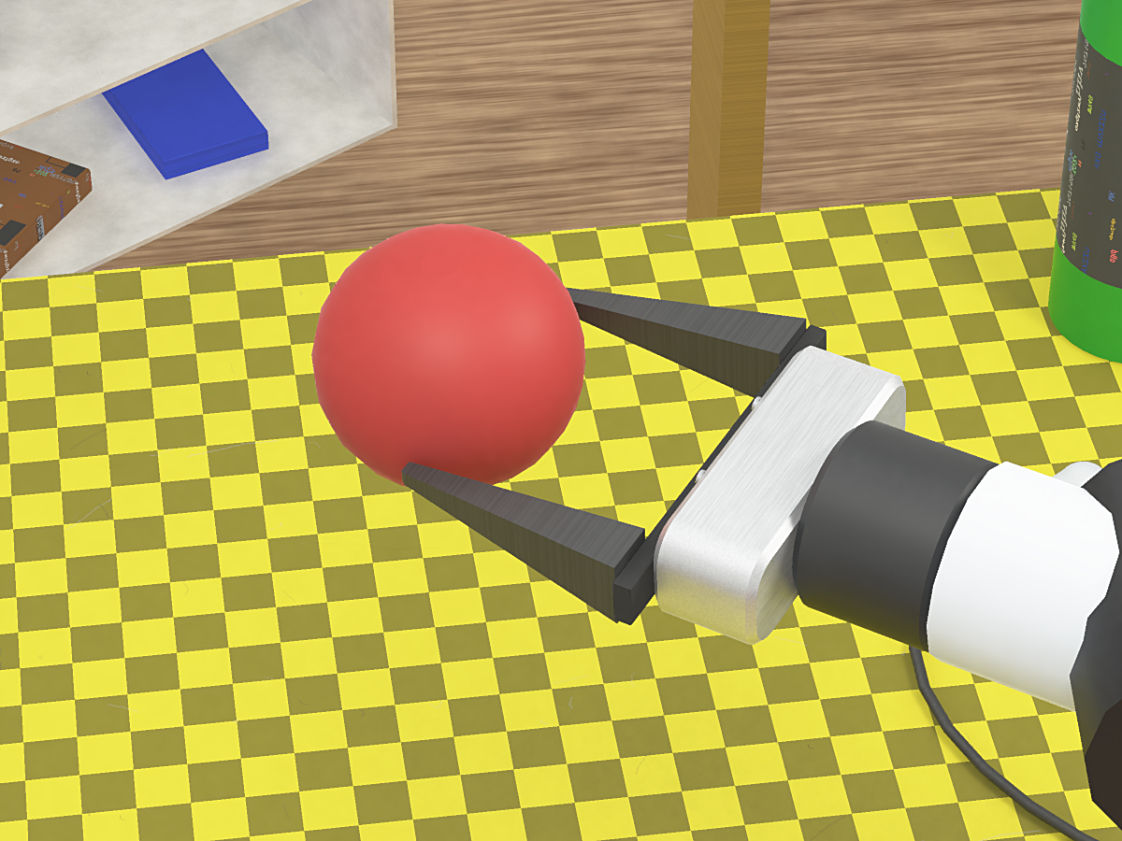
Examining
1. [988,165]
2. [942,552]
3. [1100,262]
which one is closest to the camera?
[942,552]

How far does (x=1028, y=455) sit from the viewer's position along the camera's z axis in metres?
1.544

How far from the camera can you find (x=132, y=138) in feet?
10.648

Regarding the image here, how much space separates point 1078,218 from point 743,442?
53.8 cm

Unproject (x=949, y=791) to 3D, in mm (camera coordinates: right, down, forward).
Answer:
(147, 140, 1397)

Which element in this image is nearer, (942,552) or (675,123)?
(942,552)

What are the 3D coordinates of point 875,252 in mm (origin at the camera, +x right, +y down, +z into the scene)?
(140, -75, 1648)

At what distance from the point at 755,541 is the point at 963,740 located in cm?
40.5

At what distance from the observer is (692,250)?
5.410 feet

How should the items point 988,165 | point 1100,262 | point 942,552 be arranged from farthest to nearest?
point 988,165, point 1100,262, point 942,552

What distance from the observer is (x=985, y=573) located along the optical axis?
3.310 ft

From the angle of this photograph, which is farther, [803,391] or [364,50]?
[364,50]

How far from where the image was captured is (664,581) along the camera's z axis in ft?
3.401

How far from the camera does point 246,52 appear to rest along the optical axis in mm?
3345

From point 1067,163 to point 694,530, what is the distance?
22.53 inches

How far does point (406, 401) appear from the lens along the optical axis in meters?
1.068

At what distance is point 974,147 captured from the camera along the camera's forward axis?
3247 millimetres

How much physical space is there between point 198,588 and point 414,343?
0.438m

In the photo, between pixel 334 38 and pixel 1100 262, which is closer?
pixel 1100 262

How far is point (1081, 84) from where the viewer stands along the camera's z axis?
5.001 feet

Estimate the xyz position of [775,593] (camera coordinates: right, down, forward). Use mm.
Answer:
(60, 49, 1037)

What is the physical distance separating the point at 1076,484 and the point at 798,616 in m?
0.130

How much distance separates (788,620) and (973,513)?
1.498 ft
